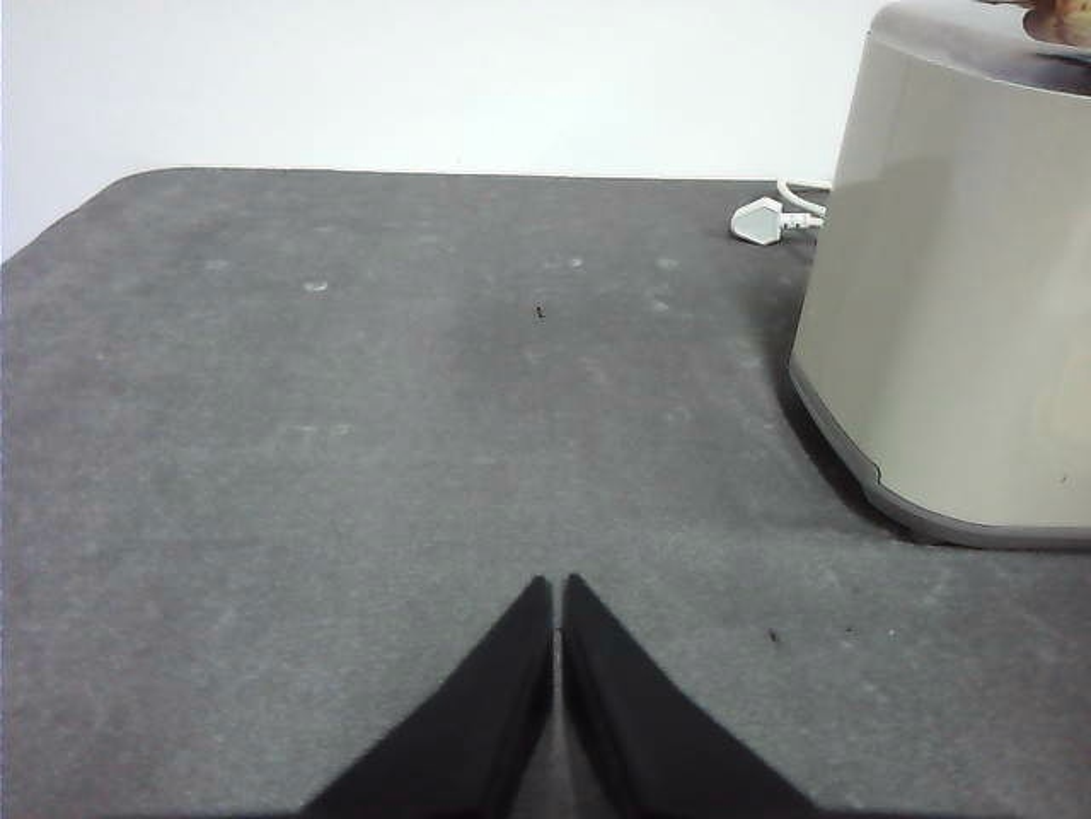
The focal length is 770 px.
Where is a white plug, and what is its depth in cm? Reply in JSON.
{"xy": [759, 222], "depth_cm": 58.9}
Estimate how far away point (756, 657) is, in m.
0.263
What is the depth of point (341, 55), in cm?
64.9
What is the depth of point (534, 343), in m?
0.444
